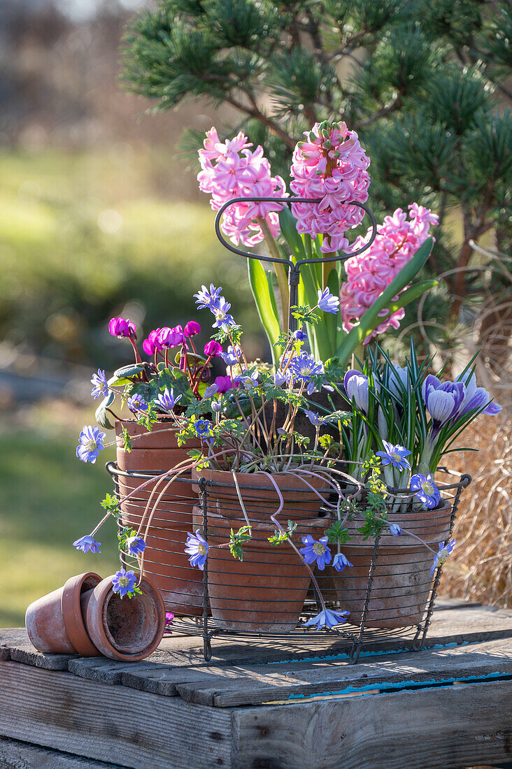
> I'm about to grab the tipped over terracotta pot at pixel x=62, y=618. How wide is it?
7.5 cm
